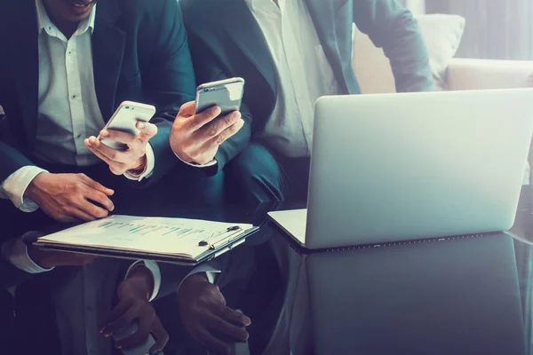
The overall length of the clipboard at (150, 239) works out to 38 cm.
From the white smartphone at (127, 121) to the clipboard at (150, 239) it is 23 cm.
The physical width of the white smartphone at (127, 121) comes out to 5 cm.
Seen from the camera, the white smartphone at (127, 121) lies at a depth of 153 cm.
